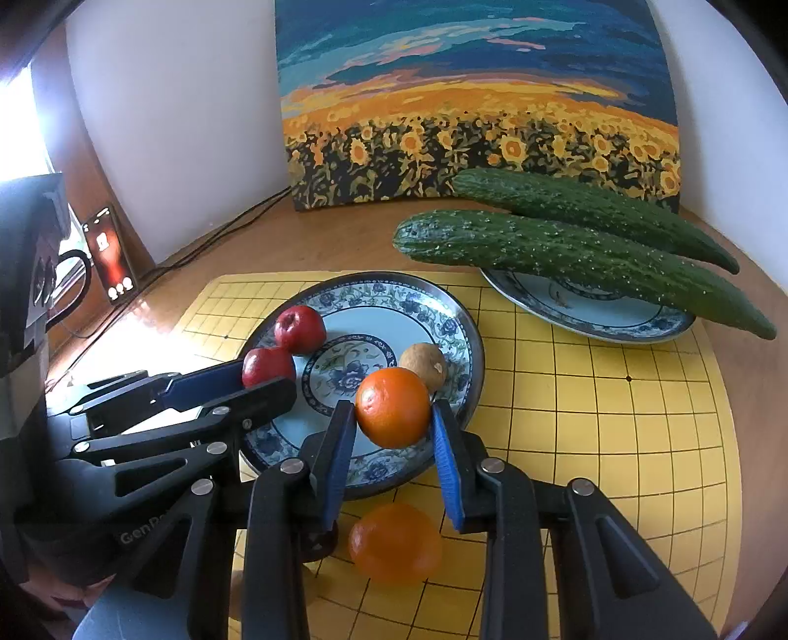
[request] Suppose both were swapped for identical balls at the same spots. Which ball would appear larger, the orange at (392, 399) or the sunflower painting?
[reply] the orange
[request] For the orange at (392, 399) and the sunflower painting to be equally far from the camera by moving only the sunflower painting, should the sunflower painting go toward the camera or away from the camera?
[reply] toward the camera
